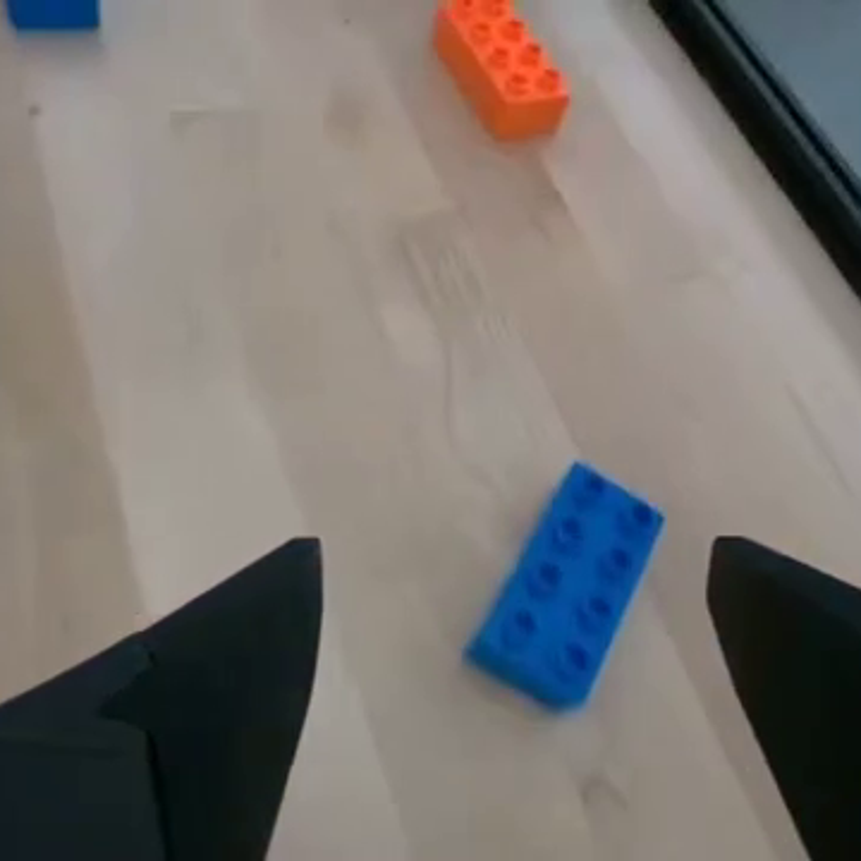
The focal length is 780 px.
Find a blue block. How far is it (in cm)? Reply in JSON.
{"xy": [541, 644], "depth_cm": 20.1}
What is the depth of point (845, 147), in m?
1.939
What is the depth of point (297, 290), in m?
0.260
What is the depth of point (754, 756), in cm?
21.8
